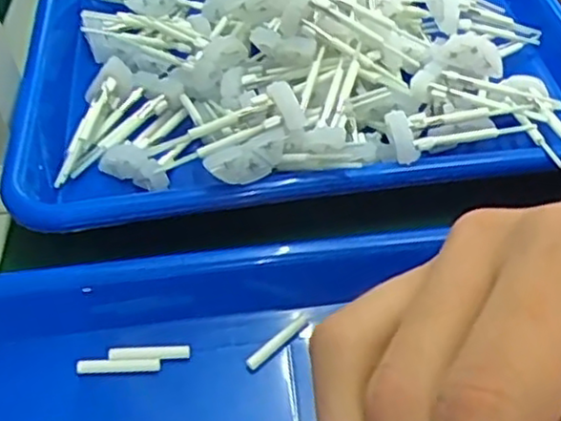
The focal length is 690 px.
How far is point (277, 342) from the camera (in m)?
0.301
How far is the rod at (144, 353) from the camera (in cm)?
29.6
